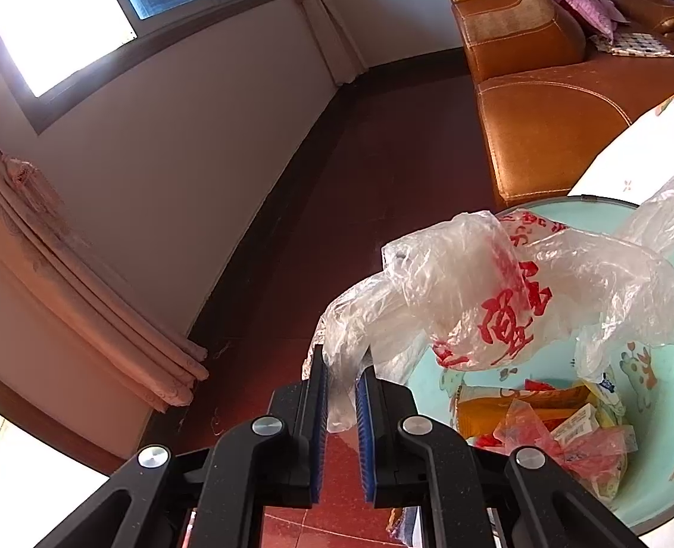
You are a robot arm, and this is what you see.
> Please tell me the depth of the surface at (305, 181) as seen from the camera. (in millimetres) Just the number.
1746
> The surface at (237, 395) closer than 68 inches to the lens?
yes
